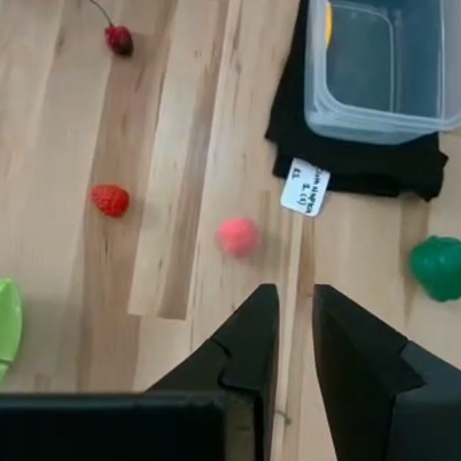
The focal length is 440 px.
Measure the gap from the fingertips to the green pepper at (440, 263).
[A] 284 millimeters
[B] 143 millimeters
[C] 1120 millimeters
[D] 564 millimeters
Answer: [A]
From fingertips to the red berry at (109, 196), what's the distance?
[A] 247 millimeters
[B] 118 millimeters
Answer: [A]
Compared with the jaws, is the pink ball at (237, 229) on the left or the right?
[A] right
[B] left
Answer: [B]
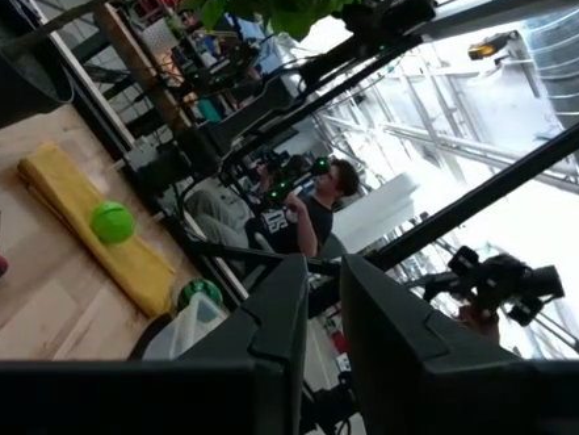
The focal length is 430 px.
Measure the gap from the fingertips to the green ball at (112, 220).
[A] 305 millimeters
[B] 446 millimeters
Answer: [B]
